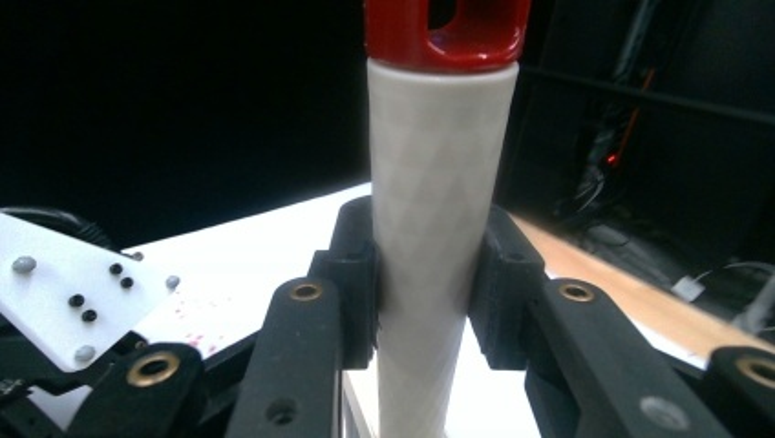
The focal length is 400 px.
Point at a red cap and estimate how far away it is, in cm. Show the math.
Pixel: (474, 44)
Endpoints: (366, 35), (523, 35)
Apparent size = 523 - 366 = 157 px
True size ≈ 2.5 cm
Depth = focal length * true size / apparent size = 400 * 2.5 / 157 = 6.4 cm
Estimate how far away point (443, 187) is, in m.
0.071
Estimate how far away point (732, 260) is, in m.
1.364
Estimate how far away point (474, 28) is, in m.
0.065
